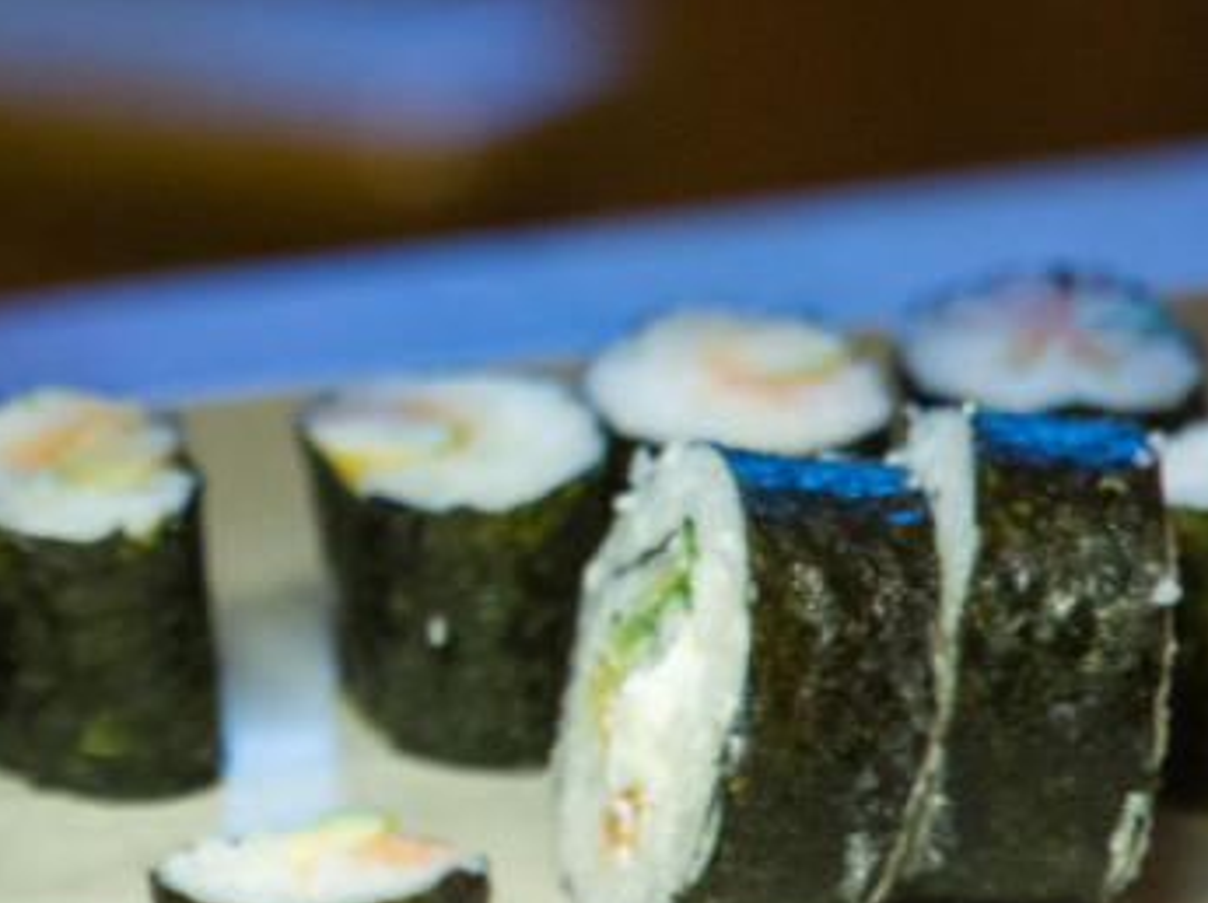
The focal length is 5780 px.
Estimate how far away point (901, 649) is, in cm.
43.8
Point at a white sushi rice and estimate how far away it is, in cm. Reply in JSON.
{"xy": [653, 705], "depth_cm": 45.0}
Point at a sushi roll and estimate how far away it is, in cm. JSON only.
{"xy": [747, 705], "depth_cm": 43.4}
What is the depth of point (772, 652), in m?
0.435
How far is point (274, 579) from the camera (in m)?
0.529
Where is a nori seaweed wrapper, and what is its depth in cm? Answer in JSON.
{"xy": [817, 712], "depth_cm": 43.5}
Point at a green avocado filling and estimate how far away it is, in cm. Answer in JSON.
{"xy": [646, 621], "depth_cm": 45.7}
